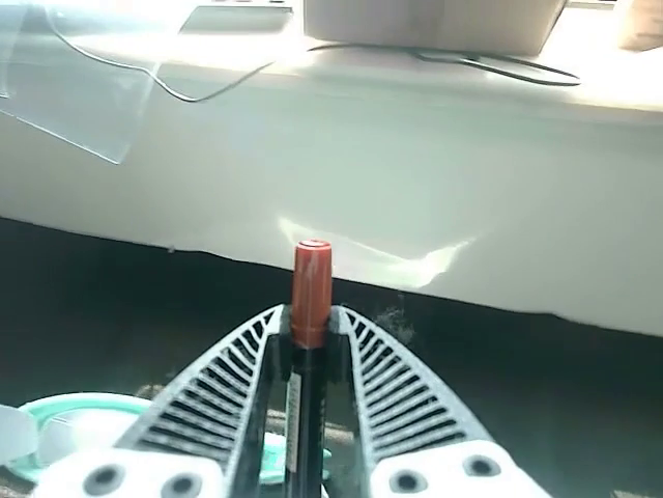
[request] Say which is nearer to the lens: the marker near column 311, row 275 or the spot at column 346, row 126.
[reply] The marker near column 311, row 275.
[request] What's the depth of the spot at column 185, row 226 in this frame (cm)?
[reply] Approx. 53 centimeters.
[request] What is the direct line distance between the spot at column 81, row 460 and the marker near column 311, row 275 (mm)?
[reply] Approx. 70 millimeters.
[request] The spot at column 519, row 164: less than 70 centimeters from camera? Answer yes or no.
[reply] Yes.
